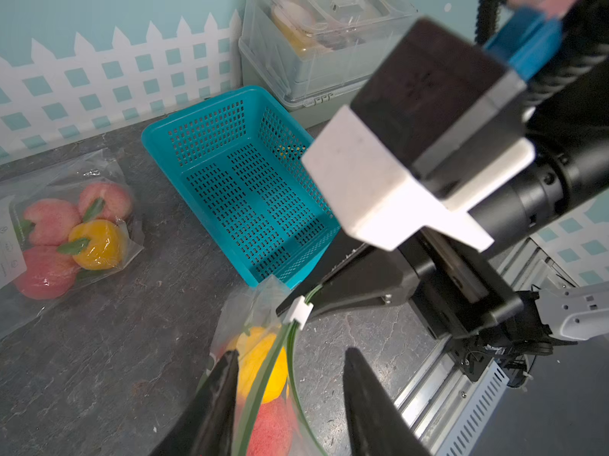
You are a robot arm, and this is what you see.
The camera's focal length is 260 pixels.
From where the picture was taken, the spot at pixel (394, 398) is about 44.3 centimeters away.
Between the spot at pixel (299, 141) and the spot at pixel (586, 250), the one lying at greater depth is the spot at pixel (586, 250).
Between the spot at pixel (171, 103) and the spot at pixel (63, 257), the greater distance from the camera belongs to the spot at pixel (171, 103).
